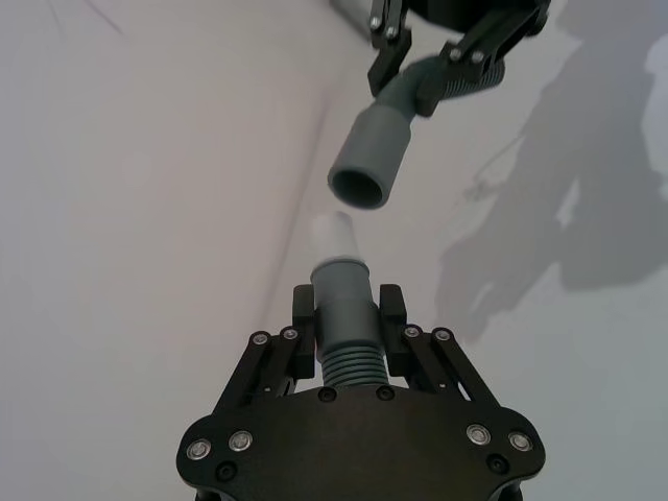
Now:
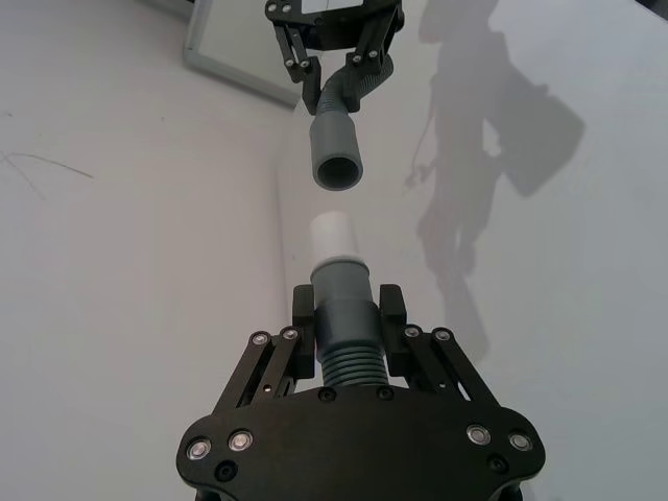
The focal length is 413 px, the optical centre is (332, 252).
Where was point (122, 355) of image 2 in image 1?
[115, 259]
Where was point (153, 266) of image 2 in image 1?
[177, 173]
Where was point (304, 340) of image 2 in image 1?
on the gripper
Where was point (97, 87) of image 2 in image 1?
out of view
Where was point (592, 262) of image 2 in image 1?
out of view
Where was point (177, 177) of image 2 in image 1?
[234, 84]
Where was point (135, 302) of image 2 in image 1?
[145, 206]
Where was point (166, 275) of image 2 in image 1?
[187, 187]
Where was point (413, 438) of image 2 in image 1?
on the gripper
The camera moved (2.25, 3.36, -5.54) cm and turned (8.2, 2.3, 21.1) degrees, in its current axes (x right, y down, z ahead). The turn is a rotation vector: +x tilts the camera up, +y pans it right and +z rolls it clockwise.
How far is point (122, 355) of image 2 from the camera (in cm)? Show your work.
In image 1: (115, 259)
Lens distortion: small
Corrected for the turn = (115, 259) rotated by (-8.2, -2.3, -21.1) degrees = (117, 403)
Disparity in y = 403 - 355 = 48 px
Pixels from centre = 403 - 252 = 151 px
Depth = (focal length * move down - pixels from centre * move ahead) / disparity = (413 * 3.36 - 151 * (-5.54)) / 48 = (1387.68 - (-836.54)) / 48 = 2224.22 / 48 = 46.3 cm
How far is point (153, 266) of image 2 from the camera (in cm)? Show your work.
In image 1: (177, 173)
Lens distortion: small
Corrected for the turn = (177, 173) rotated by (-8.2, -2.3, -21.1) degrees = (152, 295)
Disparity in y = 295 - 266 = 29 px
Pixels from centre = 295 - 252 = 43 px
Depth = (focal length * move down - pixels from centre * move ahead) / disparity = (413 * 3.36 - 43 * (-5.54)) / 29 = (1387.68 - (-238.22)) / 29 = 1625.9 / 29 = 56.1 cm
